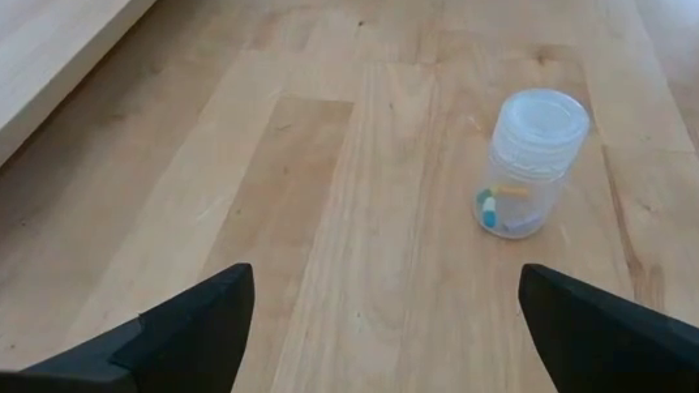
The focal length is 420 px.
Not the pixel distance, the real one: how far is the spot at pixel (275, 157) from the spot at pixel (630, 72) (m)? A rough figure will do. -> 0.23m
camera to the spot at pixel (253, 76) distance pls
Answer in m. A rough figure will do. -> 0.29m
How far from the camera would you say the spot at pixel (630, 72) is (m)? A rough figure will do. -> 0.27m
Tell me the distance from the viewpoint to the spot at pixel (124, 357). Answer in m. A rough figure will do. -> 0.06m
